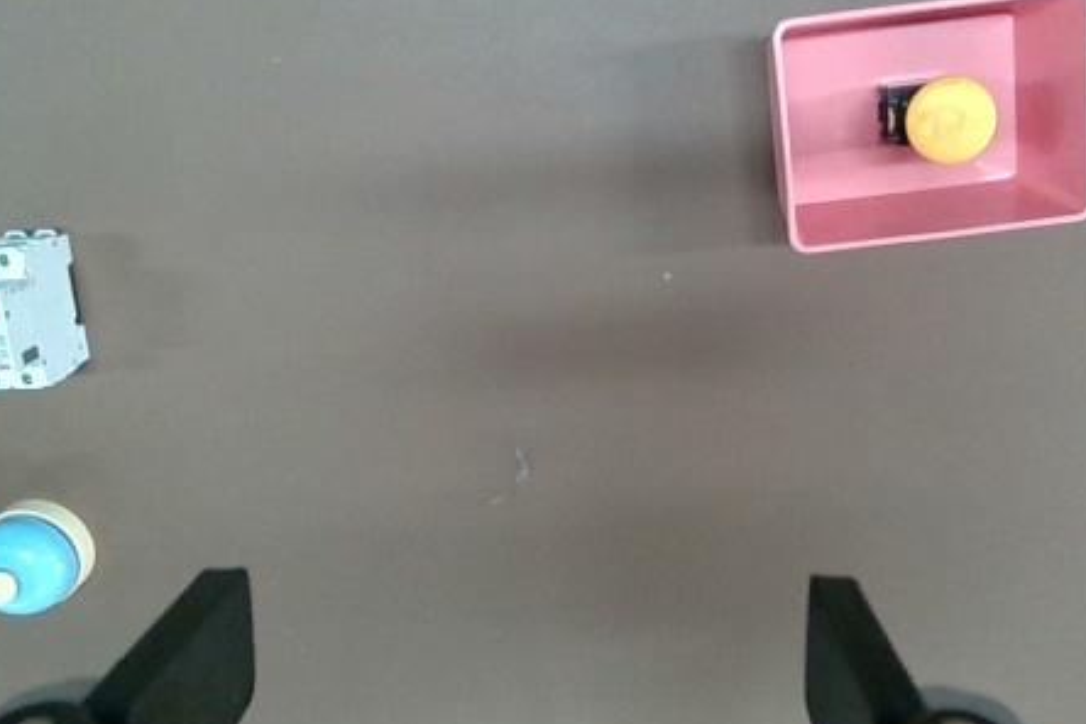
which farther the yellow button or the pink bin ... pink bin
gripper opening for the yellow button (centimeters) ... 4.0
